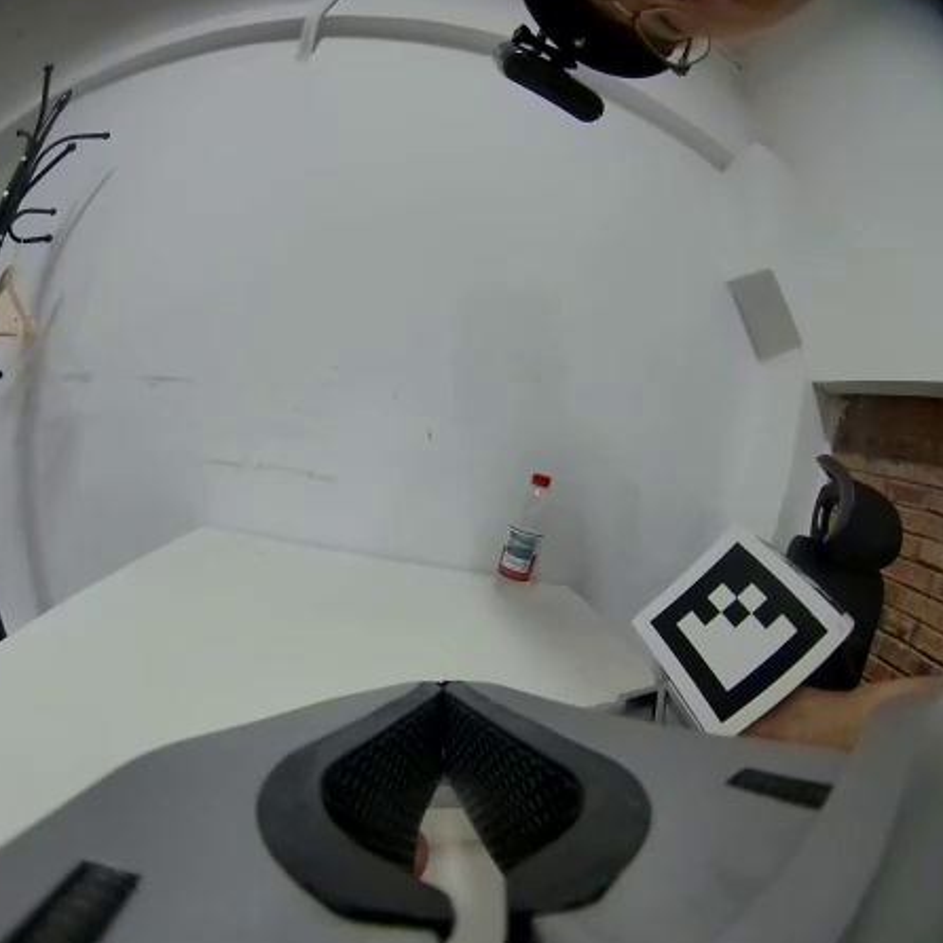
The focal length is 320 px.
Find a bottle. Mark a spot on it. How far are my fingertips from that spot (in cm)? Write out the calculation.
Where the fingertips would meet: at (463, 661), depth ~ 11.0 cm
Bottle: at (521, 550), depth ~ 56.0 cm
Forward = object depth - fingertip depth = 56.0 - 11.0 = 45.0 cm
Right of the fingertips ~ 13.6 cm
Down from the fingertips ~ 1.0 cm
Straight-line distance = sqrt(forward**2 + right**2 + down**2) = sqrt(45.0**2 + 13.6**2 + 1.0**2) = 47.0 cm
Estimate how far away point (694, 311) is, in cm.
60.3
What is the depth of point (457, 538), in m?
0.66
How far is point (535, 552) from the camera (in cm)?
56.5
